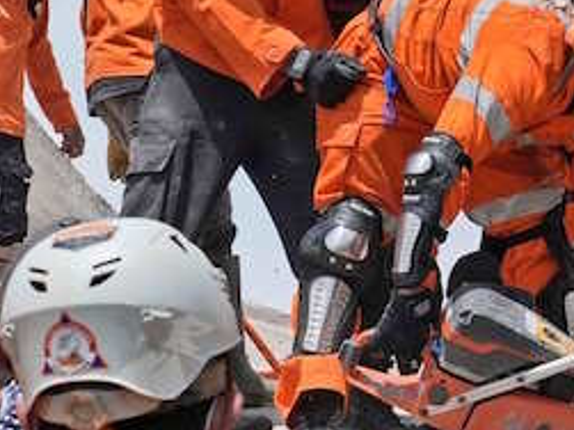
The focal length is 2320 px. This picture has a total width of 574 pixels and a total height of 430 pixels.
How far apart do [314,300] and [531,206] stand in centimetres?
71

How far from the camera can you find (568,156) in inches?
273

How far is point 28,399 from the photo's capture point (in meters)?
2.84

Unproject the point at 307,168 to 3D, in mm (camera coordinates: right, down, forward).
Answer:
(67, -153, 7606)

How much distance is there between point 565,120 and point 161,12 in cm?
155

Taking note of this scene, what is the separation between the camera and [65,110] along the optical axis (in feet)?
35.7

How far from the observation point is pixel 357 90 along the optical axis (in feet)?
23.3

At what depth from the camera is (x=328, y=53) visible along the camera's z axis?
715 centimetres

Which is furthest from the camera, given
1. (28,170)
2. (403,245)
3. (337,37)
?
(28,170)

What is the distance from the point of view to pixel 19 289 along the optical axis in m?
2.95

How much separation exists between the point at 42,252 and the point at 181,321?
0.82 feet

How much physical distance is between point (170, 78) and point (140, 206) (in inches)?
17.5

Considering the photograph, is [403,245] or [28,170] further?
[28,170]

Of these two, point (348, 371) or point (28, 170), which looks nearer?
point (348, 371)

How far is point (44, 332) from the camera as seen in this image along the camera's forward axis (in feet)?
9.37

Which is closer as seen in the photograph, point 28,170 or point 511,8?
point 511,8

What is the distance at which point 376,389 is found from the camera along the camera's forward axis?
6706mm

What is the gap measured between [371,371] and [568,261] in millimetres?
695

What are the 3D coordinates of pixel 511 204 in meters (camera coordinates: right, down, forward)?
(0.67, -0.03, 6.94)

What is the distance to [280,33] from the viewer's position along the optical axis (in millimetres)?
7282

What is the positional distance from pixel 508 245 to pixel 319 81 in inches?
30.1

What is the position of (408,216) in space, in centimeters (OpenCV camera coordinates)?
(34, 0, 645)

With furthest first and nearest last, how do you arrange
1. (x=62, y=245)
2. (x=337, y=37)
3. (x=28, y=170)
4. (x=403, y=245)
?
(x=28, y=170), (x=337, y=37), (x=403, y=245), (x=62, y=245)
